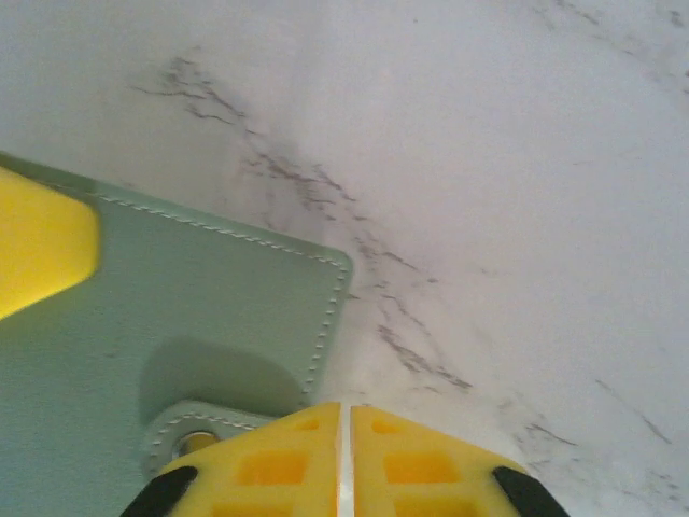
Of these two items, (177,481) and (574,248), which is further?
(574,248)

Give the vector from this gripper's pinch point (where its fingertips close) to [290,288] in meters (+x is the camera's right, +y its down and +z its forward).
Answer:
(-0.014, -0.030, 0.010)

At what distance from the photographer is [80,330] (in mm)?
93

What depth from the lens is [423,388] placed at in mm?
118

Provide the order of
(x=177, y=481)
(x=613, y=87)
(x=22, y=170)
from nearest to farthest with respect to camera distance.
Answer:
(x=177, y=481)
(x=22, y=170)
(x=613, y=87)

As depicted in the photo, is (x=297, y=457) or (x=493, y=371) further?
(x=493, y=371)

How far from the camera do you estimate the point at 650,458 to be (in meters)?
0.113

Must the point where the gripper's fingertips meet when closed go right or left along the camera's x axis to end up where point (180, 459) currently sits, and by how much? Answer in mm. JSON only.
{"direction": "left", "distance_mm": 27}

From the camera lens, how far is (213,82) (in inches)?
4.77

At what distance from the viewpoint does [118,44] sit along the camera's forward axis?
123 millimetres

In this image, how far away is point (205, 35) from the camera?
0.398 ft

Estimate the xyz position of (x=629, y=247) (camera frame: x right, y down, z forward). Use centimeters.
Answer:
(7.6, -0.4, 11.2)

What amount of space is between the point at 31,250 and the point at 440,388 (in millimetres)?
100

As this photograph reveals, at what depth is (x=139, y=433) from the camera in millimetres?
97

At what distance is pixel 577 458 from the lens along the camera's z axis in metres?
0.114

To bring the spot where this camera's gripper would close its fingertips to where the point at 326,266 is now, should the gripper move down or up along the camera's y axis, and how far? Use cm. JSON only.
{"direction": "up", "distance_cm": 3.5}

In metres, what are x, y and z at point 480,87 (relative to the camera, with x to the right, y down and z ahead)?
(0.037, -0.048, 0.115)

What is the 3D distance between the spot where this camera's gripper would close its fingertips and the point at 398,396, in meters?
0.029

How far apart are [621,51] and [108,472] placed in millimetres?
166

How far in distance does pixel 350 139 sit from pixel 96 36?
82 mm

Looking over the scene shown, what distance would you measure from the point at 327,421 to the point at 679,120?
11.8 cm

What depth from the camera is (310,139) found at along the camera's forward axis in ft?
0.391

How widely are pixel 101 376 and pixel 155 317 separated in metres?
0.018

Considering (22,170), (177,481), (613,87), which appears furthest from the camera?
(613,87)

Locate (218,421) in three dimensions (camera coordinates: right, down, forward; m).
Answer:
(-0.029, 0.037, 0.097)
